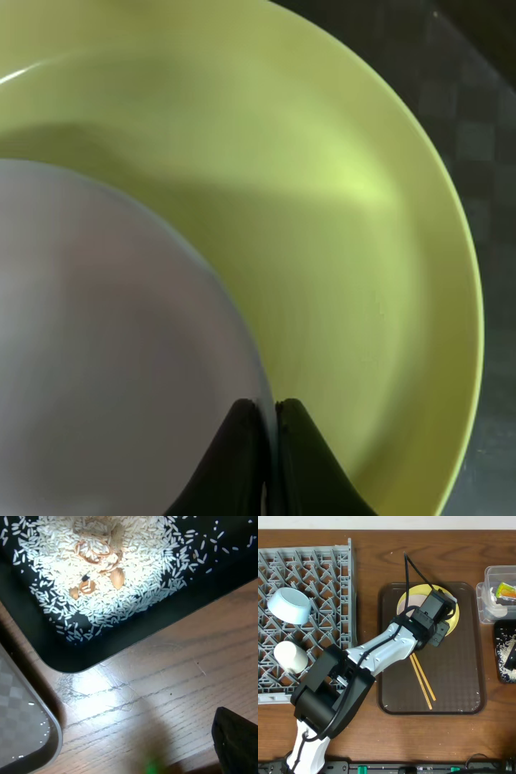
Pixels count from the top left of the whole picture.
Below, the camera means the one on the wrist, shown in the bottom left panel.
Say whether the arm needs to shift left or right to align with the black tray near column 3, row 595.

Left, judging by the image.

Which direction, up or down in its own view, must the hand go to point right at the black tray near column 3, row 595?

Nudge it up.

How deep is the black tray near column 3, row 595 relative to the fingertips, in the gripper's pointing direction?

I'd say 9 centimeters.

